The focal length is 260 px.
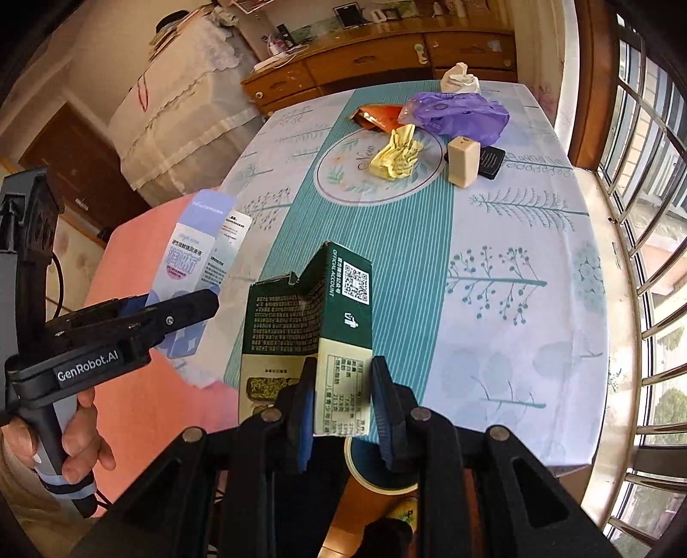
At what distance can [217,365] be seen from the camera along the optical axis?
30.3 centimetres

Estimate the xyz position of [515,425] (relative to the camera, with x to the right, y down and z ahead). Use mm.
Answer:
(145, 109, 168)

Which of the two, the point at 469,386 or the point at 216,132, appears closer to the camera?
the point at 469,386

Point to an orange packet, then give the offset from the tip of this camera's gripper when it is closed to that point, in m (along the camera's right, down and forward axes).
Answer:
(377, 116), offset (0.052, -0.322, 0.216)

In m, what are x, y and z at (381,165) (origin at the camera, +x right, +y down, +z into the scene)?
(0.045, -0.158, 0.287)

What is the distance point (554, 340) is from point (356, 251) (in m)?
0.230

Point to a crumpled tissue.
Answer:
[459, 77]

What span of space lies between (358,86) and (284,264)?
0.976 m

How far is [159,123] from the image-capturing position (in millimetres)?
1039

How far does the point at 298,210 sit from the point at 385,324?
214mm

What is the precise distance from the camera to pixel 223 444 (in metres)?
0.067

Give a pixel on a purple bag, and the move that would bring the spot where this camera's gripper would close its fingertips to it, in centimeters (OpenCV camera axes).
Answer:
[459, 114], offset (15.8, -28.8, 14.5)

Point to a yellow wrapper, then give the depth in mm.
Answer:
(396, 153), 283 mm

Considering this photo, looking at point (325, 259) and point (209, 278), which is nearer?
point (325, 259)

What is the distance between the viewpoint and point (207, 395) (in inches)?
18.71

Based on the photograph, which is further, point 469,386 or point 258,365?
point 469,386

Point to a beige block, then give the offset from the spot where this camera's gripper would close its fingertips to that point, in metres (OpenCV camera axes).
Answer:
(463,161), offset (0.129, -0.183, 0.109)

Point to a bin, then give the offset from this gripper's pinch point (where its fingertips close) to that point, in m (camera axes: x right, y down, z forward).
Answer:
(377, 472), offset (0.091, 0.453, 0.475)

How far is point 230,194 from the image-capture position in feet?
1.514

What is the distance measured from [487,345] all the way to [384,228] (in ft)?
0.555

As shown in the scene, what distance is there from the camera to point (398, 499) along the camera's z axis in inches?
25.97

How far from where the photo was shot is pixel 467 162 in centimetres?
23.8

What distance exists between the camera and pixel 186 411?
1.511 feet
